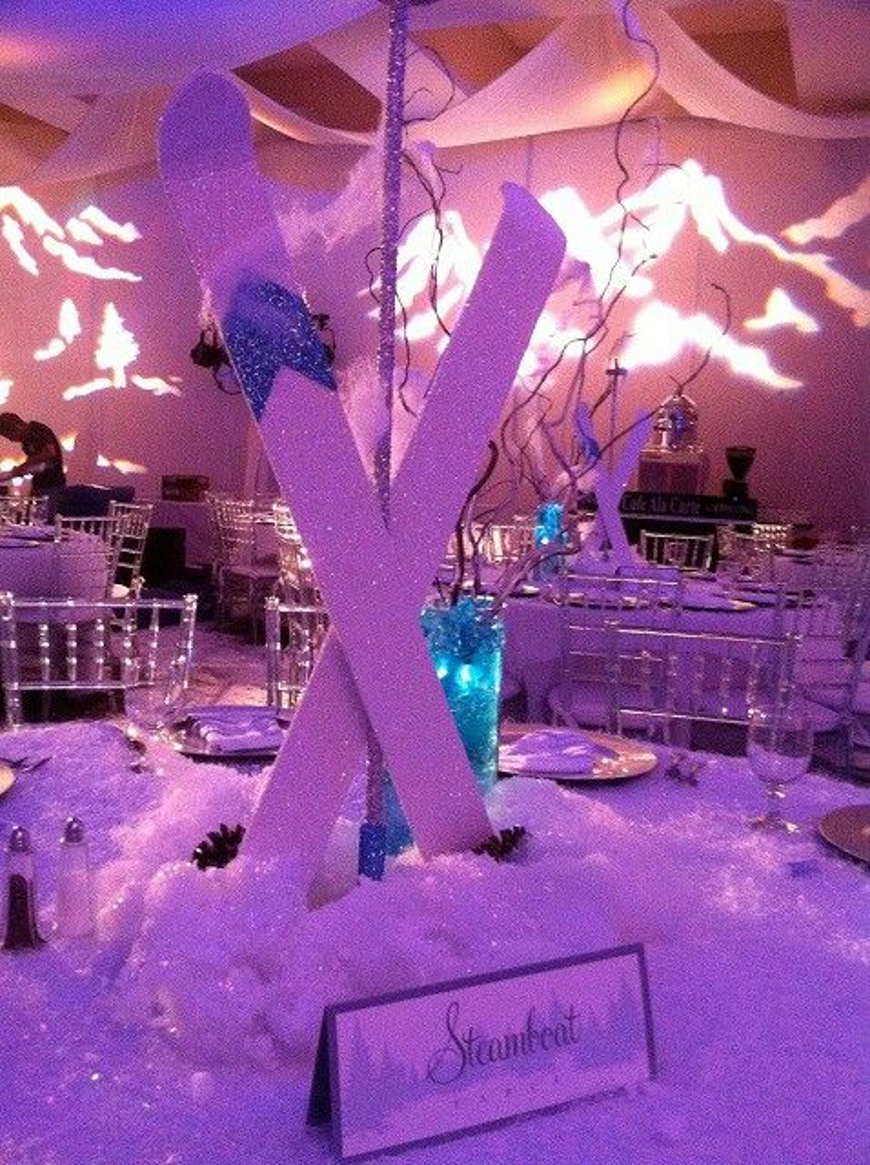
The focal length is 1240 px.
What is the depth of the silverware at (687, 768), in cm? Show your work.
Opposite edges: (667, 759), (702, 773)
True size ~ 4.7 cm
Apparent size = sqrt((702 - 667)**2 + (773 - 759)**2) = 38 px
Depth = focal length * true size / apparent size = 1240 * 4.7 / 38 = 153.4 cm
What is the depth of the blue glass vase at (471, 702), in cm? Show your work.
Opposite edges: (431, 603), (410, 846)
True size ~ 23.2 cm
Apparent size = sqrt((431 - 410)**2 + (846 - 603)**2) = 244 px
Depth = focal length * true size / apparent size = 1240 * 23.2 / 244 = 117.9 cm
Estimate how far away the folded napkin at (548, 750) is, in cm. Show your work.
Opposite edges: (499, 750), (598, 751)
True size ~ 12.2 cm
Apparent size = sqrt((598 - 499)**2 + (751 - 750)**2) = 99 px
Depth = focal length * true size / apparent size = 1240 * 12.2 / 99 = 152.8 cm
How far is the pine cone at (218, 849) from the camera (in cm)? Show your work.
Opposite edges: (240, 824), (200, 869)
True size ~ 4.8 cm
Apparent size = sqrt((240 - 200)**2 + (869 - 824)**2) = 60 px
Depth = focal length * true size / apparent size = 1240 * 4.8 / 60 = 99.2 cm
